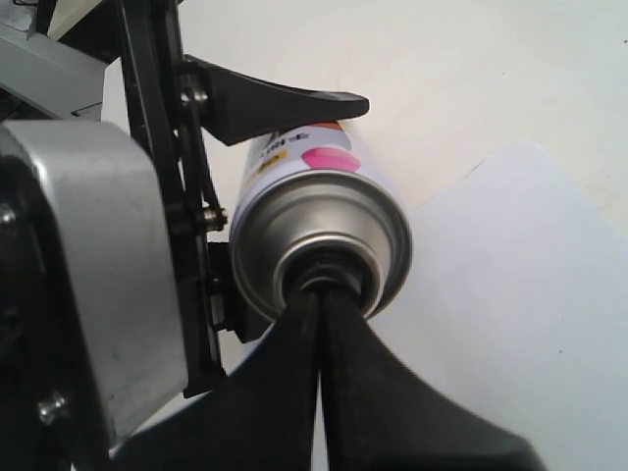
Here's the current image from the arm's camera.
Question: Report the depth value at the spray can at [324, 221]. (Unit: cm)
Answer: Around 13.3 centimetres.

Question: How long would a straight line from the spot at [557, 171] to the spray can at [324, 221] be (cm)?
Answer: That's roughly 19.0 centimetres.

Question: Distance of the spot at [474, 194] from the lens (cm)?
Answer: The spot at [474, 194] sits about 28.8 centimetres away.

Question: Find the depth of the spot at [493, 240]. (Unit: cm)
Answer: Close to 26.7 centimetres.

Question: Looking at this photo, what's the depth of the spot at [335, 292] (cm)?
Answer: The depth is 11.4 centimetres.

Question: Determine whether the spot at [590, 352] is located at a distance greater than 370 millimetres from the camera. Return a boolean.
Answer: False

